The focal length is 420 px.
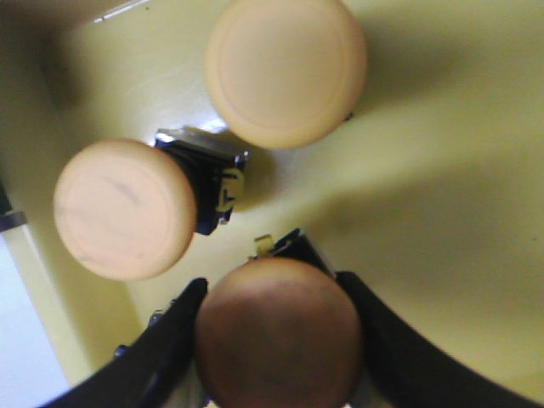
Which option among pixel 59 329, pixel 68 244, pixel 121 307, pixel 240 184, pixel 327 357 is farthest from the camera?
pixel 121 307

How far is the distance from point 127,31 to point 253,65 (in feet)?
0.345

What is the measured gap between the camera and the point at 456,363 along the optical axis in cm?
7.2

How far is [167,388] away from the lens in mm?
68

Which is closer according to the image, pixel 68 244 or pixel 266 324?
pixel 266 324

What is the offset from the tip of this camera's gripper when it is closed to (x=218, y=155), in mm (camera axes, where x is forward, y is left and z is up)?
(39, 22, 47)

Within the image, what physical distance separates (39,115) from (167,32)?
64 millimetres

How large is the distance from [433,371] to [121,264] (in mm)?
79

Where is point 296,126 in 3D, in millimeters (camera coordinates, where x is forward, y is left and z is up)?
(99, -6, 16)

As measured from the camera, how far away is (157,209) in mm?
106

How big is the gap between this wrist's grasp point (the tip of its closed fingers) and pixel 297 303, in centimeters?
3.3

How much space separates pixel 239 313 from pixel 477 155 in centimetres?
12.6

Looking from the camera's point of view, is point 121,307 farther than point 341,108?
Yes

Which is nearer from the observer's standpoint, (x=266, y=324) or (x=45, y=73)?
(x=266, y=324)

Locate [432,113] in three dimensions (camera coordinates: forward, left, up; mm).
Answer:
(166, -64, 32)

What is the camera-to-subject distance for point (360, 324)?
0.088 metres

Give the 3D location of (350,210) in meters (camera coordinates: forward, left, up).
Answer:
(0.177, -0.035, -0.007)

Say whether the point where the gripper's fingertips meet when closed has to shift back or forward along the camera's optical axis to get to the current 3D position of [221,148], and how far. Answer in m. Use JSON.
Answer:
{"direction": "forward", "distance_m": 0.050}

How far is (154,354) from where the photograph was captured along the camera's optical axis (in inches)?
3.02

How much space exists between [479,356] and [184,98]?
0.167m

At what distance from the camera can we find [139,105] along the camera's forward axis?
182 mm

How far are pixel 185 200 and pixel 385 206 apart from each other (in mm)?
97

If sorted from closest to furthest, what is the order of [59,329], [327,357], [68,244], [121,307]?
1. [327,357]
2. [68,244]
3. [59,329]
4. [121,307]

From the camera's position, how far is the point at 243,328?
0.085m

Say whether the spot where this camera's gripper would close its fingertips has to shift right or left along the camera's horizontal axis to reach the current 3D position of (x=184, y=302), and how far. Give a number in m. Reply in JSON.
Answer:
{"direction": "left", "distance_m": 0.023}

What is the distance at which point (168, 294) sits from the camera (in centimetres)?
19.6

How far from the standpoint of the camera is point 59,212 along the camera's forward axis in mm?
111
